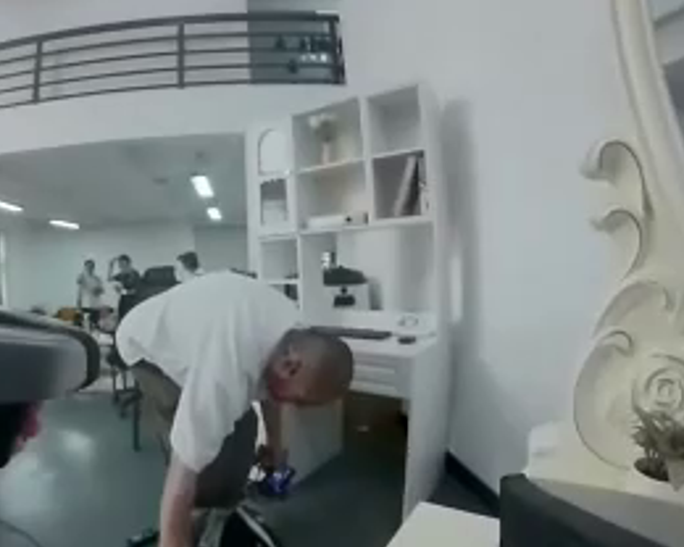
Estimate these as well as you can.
<question>Depth estimate for pixel 427,98, please.</question>
<answer>1.74 meters</answer>
<question>camera distance: pixel 206,161 less than pixel 498,256?</question>
<answer>no</answer>
<question>distance camera pixel 35,130</question>
<answer>2.75 meters</answer>
<question>Give me the depth of pixel 106,48.</question>
<answer>2.99 meters</answer>
<question>Please tell me the depth of pixel 516,24 as seen from the camera.</question>
<answer>1.45 meters</answer>
<question>how far away is pixel 606,424 from pixel 106,48</question>
<answer>4.21 meters</answer>
<question>How far back from the lens is pixel 606,424?</question>
<answer>0.36 meters</answer>
